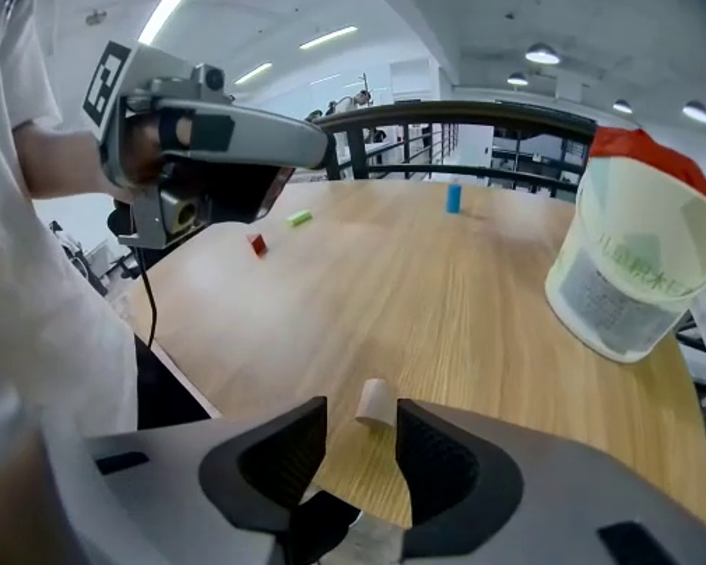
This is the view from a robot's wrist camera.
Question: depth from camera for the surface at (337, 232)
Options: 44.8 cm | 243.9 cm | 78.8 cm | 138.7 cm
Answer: 44.8 cm

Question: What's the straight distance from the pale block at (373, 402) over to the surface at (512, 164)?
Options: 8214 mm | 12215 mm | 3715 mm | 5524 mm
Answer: 8214 mm

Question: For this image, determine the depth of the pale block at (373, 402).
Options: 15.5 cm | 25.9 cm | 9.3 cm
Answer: 15.5 cm

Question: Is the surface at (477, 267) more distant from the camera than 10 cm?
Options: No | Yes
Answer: Yes

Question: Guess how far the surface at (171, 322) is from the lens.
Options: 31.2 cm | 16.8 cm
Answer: 31.2 cm

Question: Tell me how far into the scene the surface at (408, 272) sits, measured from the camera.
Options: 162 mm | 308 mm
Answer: 308 mm

